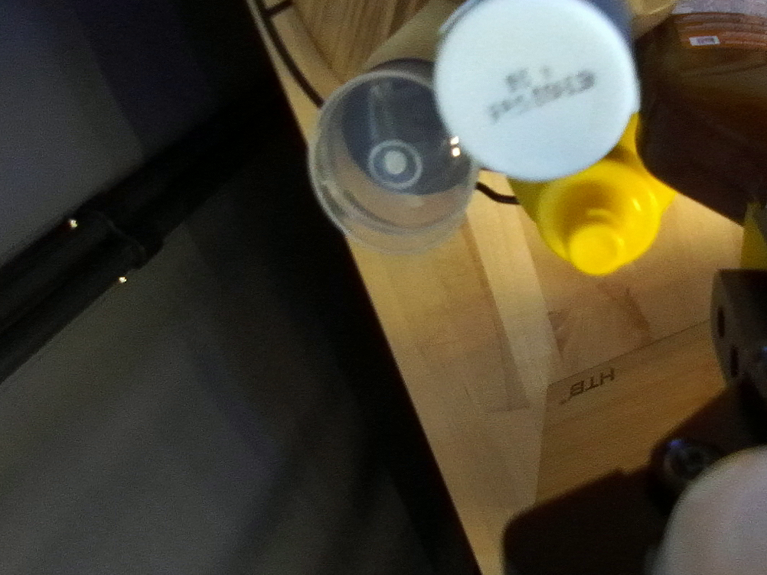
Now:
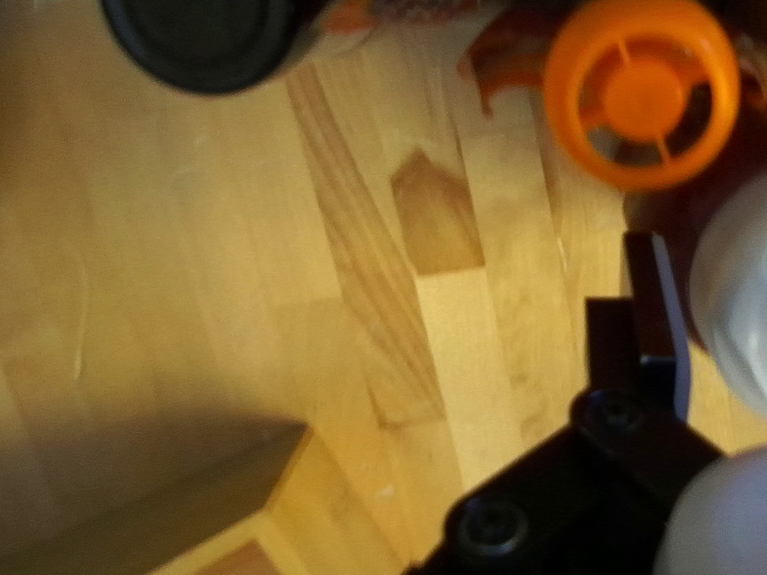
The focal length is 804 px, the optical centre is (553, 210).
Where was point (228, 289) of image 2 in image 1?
out of view
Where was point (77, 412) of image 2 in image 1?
out of view
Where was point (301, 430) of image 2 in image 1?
out of view
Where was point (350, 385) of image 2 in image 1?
out of view
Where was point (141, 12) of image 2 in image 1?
out of view
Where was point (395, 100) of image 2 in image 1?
out of view
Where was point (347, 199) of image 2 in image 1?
out of view
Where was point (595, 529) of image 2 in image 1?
on the gripper
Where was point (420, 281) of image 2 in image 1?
out of view
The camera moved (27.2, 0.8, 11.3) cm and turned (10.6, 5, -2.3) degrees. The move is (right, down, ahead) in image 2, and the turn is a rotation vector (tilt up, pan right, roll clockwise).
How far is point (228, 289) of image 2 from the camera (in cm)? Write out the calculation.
Same point in image 1: out of view, so can't triangulate
Estimated depth: about 30.9 cm
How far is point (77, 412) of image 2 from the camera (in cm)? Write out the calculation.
Same point in image 1: out of view, so can't triangulate
Estimated depth: about 32.4 cm
